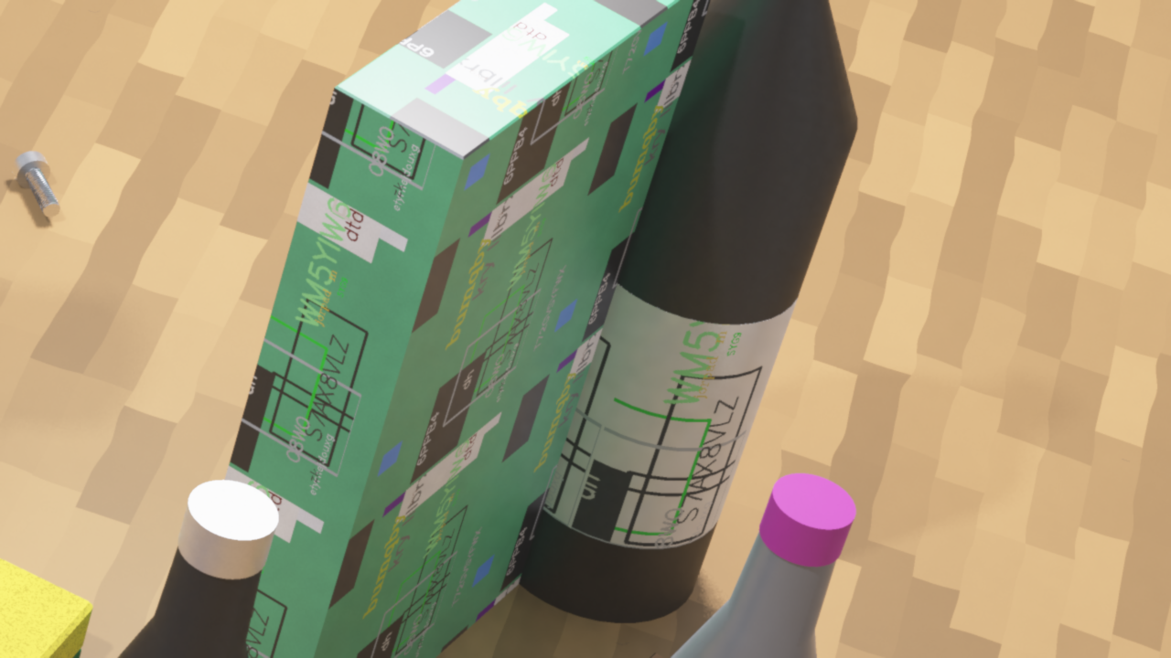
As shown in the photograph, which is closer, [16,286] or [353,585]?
[353,585]

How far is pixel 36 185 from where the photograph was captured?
6.864 ft

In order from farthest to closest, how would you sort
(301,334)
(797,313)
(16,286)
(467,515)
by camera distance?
(797,313)
(16,286)
(467,515)
(301,334)

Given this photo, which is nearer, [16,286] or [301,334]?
[301,334]

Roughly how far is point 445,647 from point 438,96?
1.056ft

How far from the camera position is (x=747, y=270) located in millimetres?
1870

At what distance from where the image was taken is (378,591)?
1814 millimetres

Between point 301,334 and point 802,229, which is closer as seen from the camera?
point 301,334

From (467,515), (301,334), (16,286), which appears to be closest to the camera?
(301,334)

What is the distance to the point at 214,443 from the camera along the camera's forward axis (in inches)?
78.61

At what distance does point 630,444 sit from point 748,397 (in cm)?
5.0

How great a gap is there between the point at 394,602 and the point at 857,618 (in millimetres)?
256

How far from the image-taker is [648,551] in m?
1.951

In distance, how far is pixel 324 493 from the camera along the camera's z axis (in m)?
1.749

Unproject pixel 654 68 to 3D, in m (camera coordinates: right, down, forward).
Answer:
(0.025, -0.096, 1.791)

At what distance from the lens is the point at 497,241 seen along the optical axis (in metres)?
1.731

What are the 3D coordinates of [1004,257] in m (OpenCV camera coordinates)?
(0.196, -0.033, 2.265)

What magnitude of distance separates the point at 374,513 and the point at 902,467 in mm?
407

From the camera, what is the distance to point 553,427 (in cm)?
190.7

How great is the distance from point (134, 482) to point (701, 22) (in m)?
0.323

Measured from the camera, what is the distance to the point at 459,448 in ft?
5.951

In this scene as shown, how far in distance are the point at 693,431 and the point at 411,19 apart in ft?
1.448

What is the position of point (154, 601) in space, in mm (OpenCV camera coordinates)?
(-169, 107, 1906)
